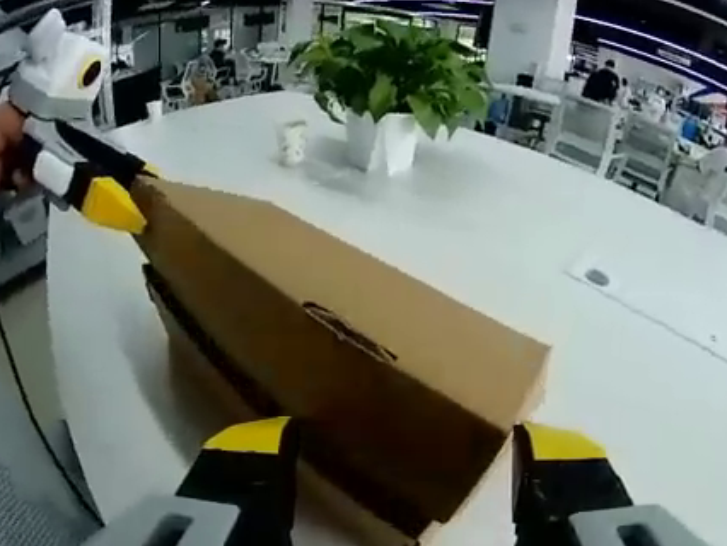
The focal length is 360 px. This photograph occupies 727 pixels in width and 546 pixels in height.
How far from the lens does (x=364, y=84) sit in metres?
0.567

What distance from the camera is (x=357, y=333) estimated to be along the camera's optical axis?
11.5cm

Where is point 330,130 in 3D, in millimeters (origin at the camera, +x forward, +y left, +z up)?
(965, 101, 403)

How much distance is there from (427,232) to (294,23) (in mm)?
6670

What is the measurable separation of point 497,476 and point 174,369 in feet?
0.939

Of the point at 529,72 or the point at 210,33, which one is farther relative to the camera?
the point at 210,33

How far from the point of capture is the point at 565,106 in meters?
2.145

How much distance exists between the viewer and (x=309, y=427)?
0.126m

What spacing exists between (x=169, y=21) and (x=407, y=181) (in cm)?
656.1

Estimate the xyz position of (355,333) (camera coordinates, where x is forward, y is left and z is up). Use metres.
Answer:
(0.114, 0.003, -0.019)

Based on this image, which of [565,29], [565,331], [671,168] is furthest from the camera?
[565,29]

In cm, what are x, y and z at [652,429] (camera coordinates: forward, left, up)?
(23.4, -26.6, -15.5)

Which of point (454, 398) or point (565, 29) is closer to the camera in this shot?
point (454, 398)

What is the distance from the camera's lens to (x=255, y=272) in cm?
13.8

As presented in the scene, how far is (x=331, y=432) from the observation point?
0.392 ft

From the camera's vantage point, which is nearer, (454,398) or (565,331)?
(454,398)

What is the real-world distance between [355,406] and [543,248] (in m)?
0.473

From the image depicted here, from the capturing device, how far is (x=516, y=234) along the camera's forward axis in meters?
0.518

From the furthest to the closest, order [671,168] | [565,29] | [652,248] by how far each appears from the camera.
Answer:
[565,29], [671,168], [652,248]

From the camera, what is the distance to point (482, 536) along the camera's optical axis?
0.608ft

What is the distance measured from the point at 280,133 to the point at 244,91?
4.725 m

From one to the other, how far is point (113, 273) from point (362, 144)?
49.8 centimetres

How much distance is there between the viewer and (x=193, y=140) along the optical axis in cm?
87.3
